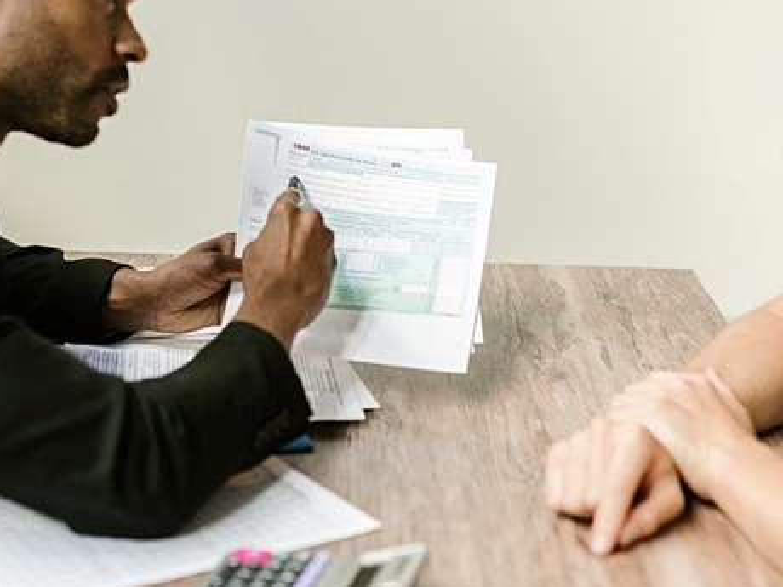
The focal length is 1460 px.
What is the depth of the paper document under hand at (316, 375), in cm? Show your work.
Edges: (66, 347), (367, 413)
True span ≈ 32.6 cm
Apparent span = √((367 − 66)² + (413 − 347)²) = 308 px
Depth = focal length × true span ÷ apparent span = 1460 × 32.6 ÷ 308 = 154.5 cm
